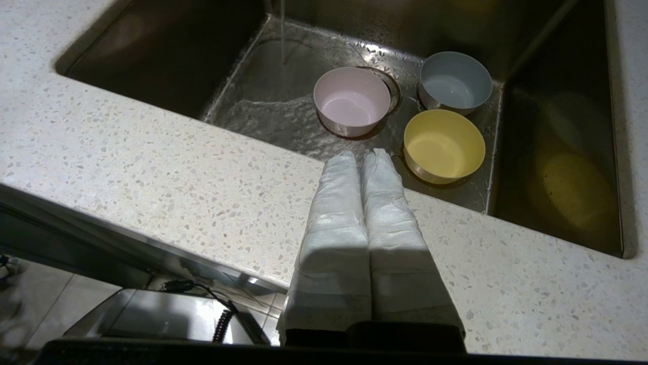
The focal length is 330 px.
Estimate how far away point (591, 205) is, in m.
0.290
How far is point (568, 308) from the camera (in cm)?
21.2
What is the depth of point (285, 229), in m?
0.229
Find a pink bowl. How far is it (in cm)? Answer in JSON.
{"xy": [352, 101], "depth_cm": 56.5}
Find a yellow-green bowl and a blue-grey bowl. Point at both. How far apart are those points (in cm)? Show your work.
Yellow-green bowl: at (444, 145), depth ≈ 52.4 cm
Blue-grey bowl: at (455, 81), depth ≈ 58.5 cm
Difference in the image plane ≈ 13.0 cm
Depth difference = 58.5 - 52.4 = 6.1 cm
Total distance = sqrt(difference in the image plane^2 + depth difference^2) = sqrt(13.0^2 + 6.1^2) = 14.4 cm
